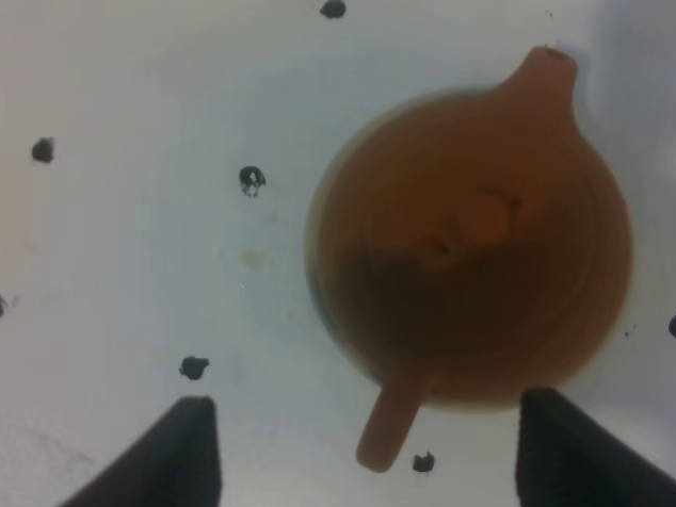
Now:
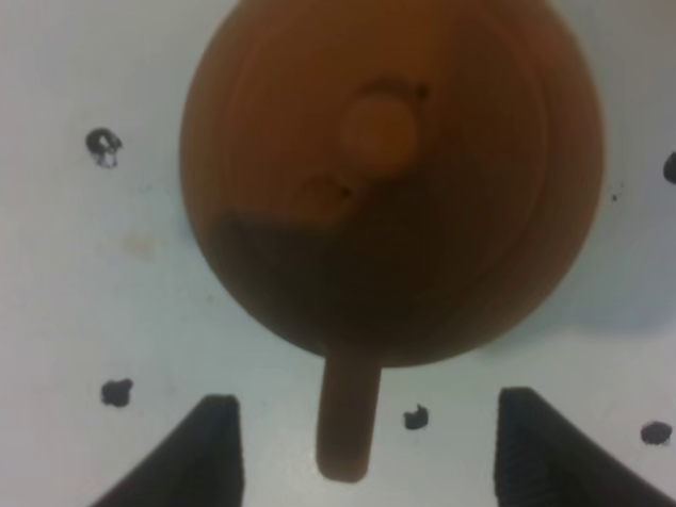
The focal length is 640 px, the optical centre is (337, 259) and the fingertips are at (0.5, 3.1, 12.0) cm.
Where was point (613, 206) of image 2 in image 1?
[625, 340]
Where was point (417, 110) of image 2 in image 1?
[510, 212]
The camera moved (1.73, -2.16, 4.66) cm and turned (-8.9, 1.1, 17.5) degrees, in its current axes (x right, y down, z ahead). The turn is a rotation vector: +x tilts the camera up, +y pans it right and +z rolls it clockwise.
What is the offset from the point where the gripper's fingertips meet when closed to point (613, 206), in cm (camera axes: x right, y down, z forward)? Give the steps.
In image 1: (625, 340)
Lens distortion: small
With the camera's turn undone = (625, 340) rotated by (8.9, -1.1, -17.5) degrees = (607, 154)
Shift in y = 154 - 206 = -52 px
Pixels from centre = 154 - 259 = -105 px
Depth = (focal length * move down - pixels from centre * move ahead) / shift = (640 * (-2.16) - (-105) * 4.66) / (-52) = (-1382.4 - (-489.3)) / (-52) = -893.1 / (-52) = 17.2 cm
Right of the camera = (x - centre x) * depth / focal length = (613 - 337) * 17.2 / 640 = 7.4 cm
Down from the camera = (y - centre y) * depth / focal length = (206 - 259) * 17.2 / 640 = -1.4 cm
From the fingertips = (right, down, depth) - fingertips = (7.4, -1.4, 17.2) - (0.5, 3.1, 12.0) = (6.9, -4.5, 5.2) cm
If I closed now, would that point be between the fingertips? no
